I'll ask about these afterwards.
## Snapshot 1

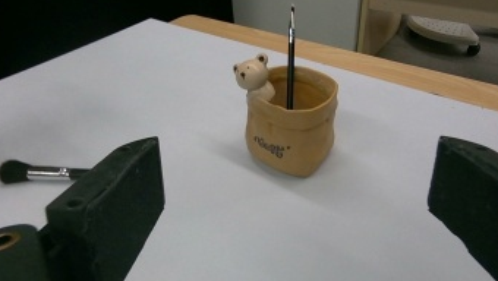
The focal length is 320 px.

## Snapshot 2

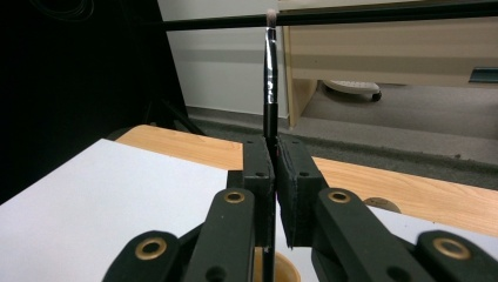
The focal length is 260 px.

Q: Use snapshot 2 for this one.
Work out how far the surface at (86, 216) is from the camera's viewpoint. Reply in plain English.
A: Maybe 36.9 centimetres.
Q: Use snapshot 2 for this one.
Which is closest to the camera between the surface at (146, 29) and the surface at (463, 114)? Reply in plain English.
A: It's the surface at (146, 29).
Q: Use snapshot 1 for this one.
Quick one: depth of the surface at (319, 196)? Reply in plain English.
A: Depth: 27.3 centimetres.
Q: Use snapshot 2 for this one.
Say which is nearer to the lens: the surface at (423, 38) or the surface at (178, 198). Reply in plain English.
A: The surface at (178, 198) is closer to the camera.
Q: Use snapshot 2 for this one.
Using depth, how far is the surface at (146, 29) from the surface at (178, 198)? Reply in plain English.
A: Estimated: 111.5 centimetres.
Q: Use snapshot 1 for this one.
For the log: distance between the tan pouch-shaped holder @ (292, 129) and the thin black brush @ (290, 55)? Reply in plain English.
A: 7.7 centimetres
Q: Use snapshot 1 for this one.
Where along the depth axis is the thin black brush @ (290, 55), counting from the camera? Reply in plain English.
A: The depth is 28.8 centimetres.
